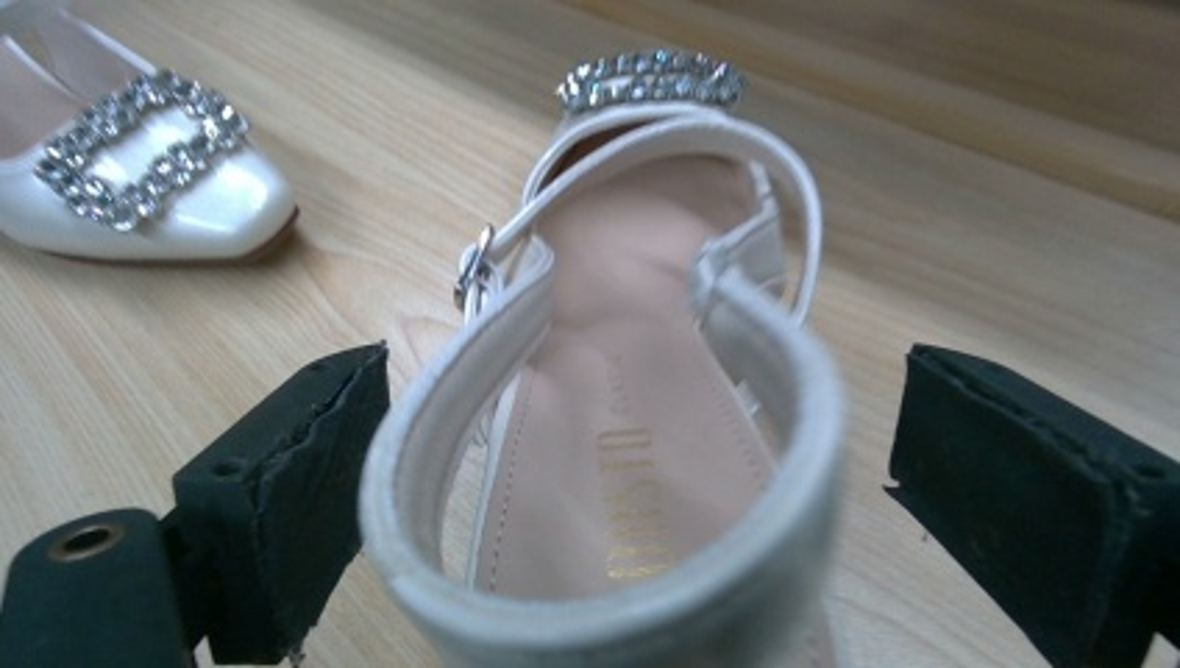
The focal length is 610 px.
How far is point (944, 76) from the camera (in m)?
0.244
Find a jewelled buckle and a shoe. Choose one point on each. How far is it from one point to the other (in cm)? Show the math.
Jewelled buckle: pixel (115, 207), depth ≈ 18.5 cm
Shoe: pixel (596, 519), depth ≈ 12.8 cm
Gap across the image ≈ 16.7 cm
Depth gap = 18.5 - 12.8 = 5.7 cm
Total distance = √(gap across the image² + depth gap²) = √(16.7² + 5.7²) = 17.6 cm
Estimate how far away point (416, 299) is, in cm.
20.1
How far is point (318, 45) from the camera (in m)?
0.301
